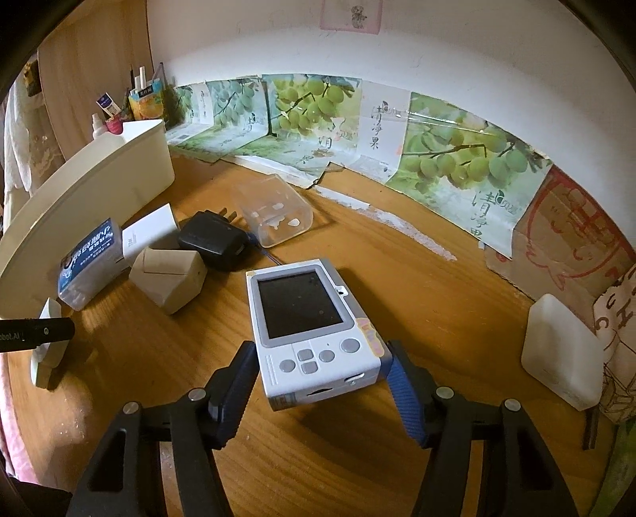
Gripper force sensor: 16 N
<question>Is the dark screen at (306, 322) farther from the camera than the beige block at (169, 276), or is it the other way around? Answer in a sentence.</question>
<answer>Between the beige block at (169, 276) and the dark screen at (306, 322), the one that lies farther from the camera is the beige block.</answer>
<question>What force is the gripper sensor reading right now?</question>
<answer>The gripper force sensor is reading 16 N.</answer>
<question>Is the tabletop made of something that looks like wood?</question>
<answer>Yes, it looks like wood.</answer>
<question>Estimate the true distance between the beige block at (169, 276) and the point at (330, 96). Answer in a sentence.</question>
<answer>The segment joining the beige block at (169, 276) and the point at (330, 96) has a length of 26.3 centimetres.</answer>
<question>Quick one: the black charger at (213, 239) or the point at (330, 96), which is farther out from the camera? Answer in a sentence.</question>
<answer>Depth comparison of the point at (330, 96) and the black charger at (213, 239): the farther is the point at (330, 96).</answer>
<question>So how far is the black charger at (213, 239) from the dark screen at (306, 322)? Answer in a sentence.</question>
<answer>A straight line from the black charger at (213, 239) to the dark screen at (306, 322) would be 10.4 centimetres long.</answer>
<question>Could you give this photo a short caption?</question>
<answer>Gripper reaching for a small white device</answer>
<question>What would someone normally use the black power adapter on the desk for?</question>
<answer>It is normally used to supply power to an electronic device from a wall socket.</answer>
